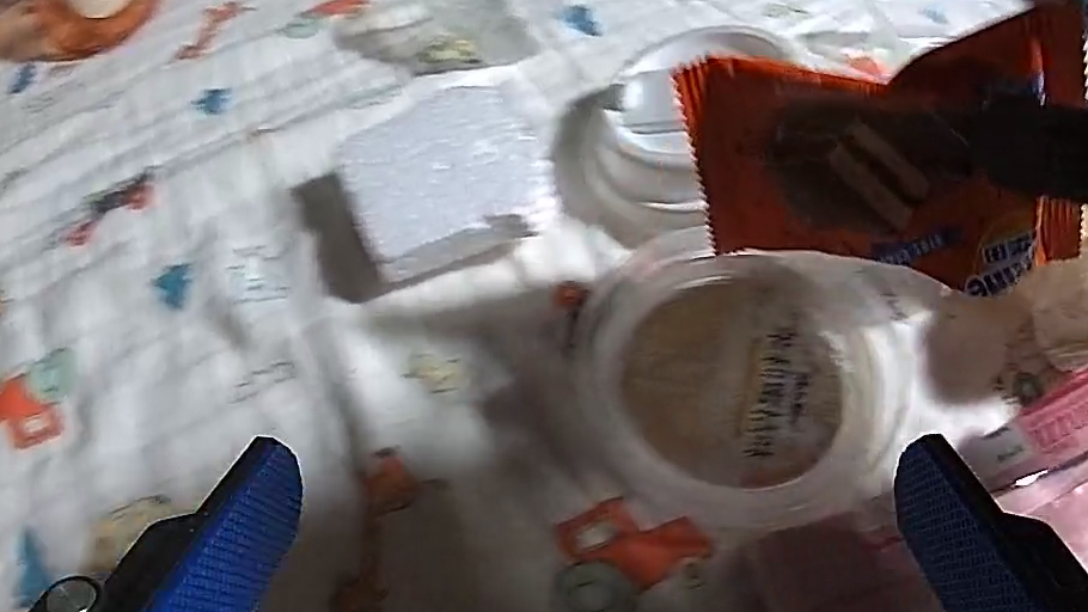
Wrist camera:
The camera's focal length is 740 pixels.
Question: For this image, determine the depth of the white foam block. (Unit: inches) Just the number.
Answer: 9

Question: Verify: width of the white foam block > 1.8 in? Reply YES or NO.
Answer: YES

